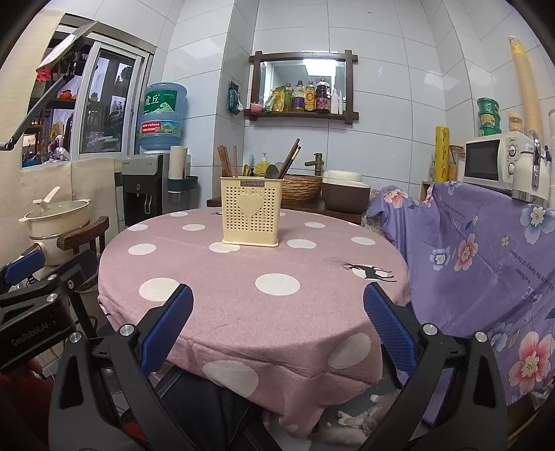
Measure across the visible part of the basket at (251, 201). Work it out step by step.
True size ≈ 13.1 cm
Opposite edges: (222, 209), (279, 213)
Size in pixels = √((279 - 222)² + (213 - 209)²) = 57 px
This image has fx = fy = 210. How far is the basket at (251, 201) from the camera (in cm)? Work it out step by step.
Distance from the camera = focal length × true size / size in pixels = 210 × 13.1 / 57 = 48.3 cm
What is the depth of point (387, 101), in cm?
113.4
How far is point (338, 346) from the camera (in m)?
0.22
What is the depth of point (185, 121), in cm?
109.2
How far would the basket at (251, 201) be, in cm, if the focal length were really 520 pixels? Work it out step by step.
Distance from the camera = focal length × true size / size in pixels = 520 × 13.1 / 57 = 119.5 cm
